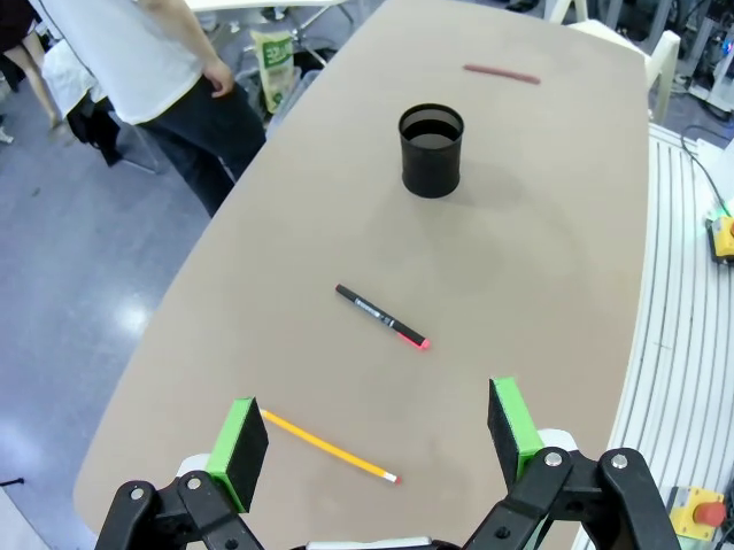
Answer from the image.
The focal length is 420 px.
Input: How far would I have to move to get from the yellow-orange pencil at (327, 444) to the pen holder at (432, 152) in a straight line? Reply in plain English.
Output: Roughly 36.0 centimetres.
Input: how far the surface at (587, 333) from the surface at (307, 480)
Reply in plain English.
Output: The distance is about 37.0 centimetres.
Input: how far the surface at (61, 364) from the surface at (206, 108)
Reply in plain English.
Output: About 147.4 centimetres, straight-line.
Input: How much distance separates the camera from the surface at (147, 224)? Reply in plain English.
Output: Looks like 187.4 centimetres.
Input: More than 100 centimetres between the camera and the pen holder at (432, 152)? Answer yes or no.
Output: no
Input: How far away from the viewer does the surface at (307, 480) sit? Reply in plain English.
Output: About 42.1 centimetres from the camera.
Input: how far the surface at (518, 67) from the surface at (147, 224)
Reply in plain English.
Output: 183.0 centimetres
Input: The yellow-orange pencil at (327, 444): less than 30 centimetres from camera? Answer yes or no.
Output: no
